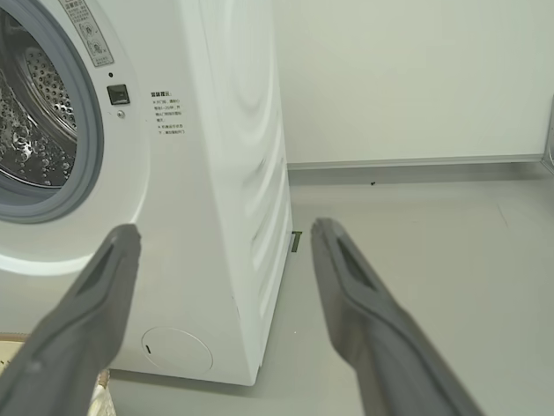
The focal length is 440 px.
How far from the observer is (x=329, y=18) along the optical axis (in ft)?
3.189

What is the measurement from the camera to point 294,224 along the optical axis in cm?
107.3

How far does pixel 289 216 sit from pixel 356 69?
38.8 cm

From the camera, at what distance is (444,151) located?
1.121 meters

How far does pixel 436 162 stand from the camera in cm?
113.7

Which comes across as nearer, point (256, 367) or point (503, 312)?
point (256, 367)

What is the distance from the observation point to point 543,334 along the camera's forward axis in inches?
28.80

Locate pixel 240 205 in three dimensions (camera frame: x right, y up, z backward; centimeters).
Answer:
(-4.9, 0.3, -56.8)

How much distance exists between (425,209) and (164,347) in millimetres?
701

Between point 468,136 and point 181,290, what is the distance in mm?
831

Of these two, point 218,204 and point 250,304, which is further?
point 250,304

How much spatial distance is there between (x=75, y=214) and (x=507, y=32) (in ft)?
3.106

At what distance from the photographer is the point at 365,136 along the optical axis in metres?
1.117

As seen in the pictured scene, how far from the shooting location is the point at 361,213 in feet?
3.575

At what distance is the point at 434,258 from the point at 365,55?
0.472 meters

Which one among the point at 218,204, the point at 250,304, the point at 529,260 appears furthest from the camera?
the point at 529,260

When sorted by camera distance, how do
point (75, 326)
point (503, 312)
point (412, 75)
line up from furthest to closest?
point (412, 75), point (503, 312), point (75, 326)

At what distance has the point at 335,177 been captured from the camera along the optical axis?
1.258 metres

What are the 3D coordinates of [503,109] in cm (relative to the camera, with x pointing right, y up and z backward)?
(52.0, 22.8, -105.5)

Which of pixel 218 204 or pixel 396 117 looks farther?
pixel 396 117

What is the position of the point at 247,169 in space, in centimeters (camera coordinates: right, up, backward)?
(-4.1, 5.2, -59.0)

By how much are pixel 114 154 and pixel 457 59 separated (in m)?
0.825

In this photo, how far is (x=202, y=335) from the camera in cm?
60.7
